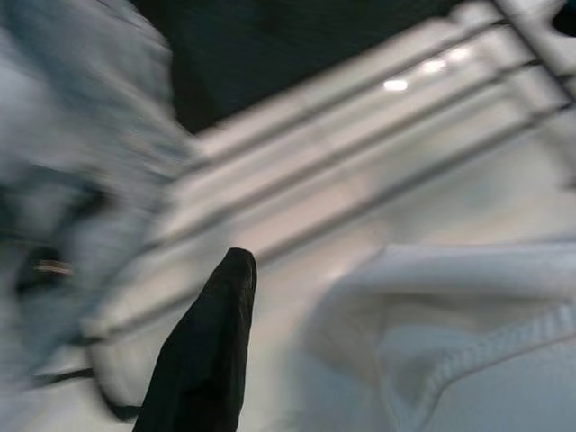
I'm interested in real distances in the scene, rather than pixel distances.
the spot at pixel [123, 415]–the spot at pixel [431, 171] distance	70.0 cm
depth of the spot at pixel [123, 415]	62.0 cm
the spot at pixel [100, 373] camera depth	64.6 cm
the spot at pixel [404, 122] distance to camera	71.5 cm
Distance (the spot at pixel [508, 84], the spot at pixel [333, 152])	36.1 cm
